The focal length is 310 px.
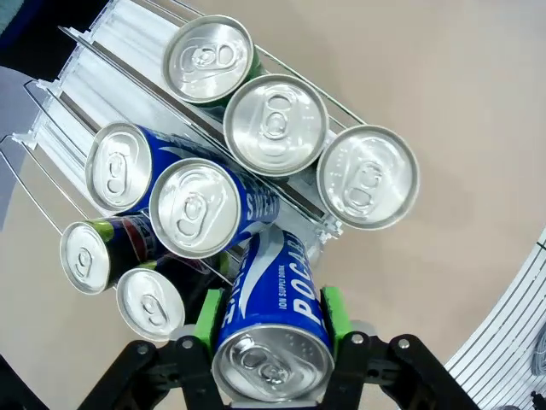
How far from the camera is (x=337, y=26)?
0.883 ft

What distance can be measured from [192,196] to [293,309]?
0.244 ft

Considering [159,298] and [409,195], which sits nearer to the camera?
[409,195]

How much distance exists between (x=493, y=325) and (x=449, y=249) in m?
0.295

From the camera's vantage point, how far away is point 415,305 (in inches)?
11.54

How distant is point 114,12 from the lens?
0.283 metres

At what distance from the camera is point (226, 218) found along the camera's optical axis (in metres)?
0.150

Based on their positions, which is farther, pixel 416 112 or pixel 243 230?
pixel 416 112

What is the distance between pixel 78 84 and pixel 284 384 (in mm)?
375

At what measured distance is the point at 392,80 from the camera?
0.888ft

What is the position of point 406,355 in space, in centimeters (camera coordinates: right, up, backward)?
(4.6, -5.2, -9.2)

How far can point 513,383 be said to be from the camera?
42.4 cm

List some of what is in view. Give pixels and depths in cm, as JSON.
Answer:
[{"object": "rack", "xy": [136, 41], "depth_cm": 28.5}]

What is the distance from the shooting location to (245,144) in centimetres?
15.2

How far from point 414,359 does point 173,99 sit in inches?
11.75

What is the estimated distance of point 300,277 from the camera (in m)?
0.150

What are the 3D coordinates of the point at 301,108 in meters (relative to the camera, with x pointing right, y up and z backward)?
(0.014, 0.050, -0.149)

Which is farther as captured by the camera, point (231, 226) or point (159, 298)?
point (159, 298)
